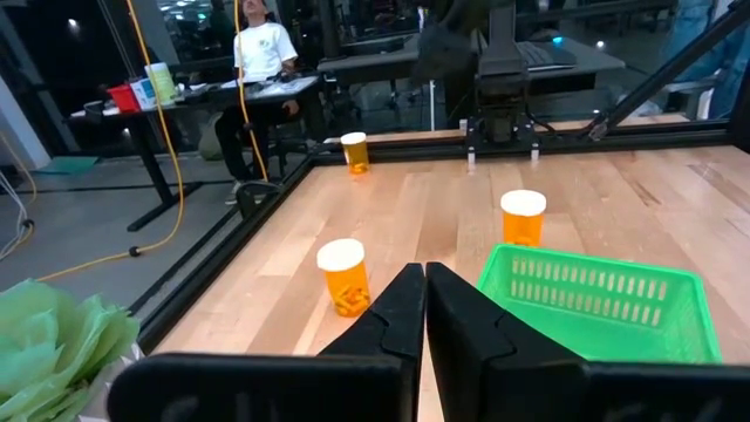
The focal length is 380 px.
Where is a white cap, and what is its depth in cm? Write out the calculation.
Pixel: (522, 203)
Endpoints: (500, 203), (545, 203)
Apparent span = 545 - 500 = 45 px
True span ≈ 4.4 cm
Depth = focal length · true span / apparent span = 380 · 4.4 / 45 = 37.2 cm
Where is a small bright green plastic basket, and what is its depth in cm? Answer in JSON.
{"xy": [621, 310], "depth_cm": 31.8}
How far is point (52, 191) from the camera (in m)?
3.491
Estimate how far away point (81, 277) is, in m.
2.085
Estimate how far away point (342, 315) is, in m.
0.378
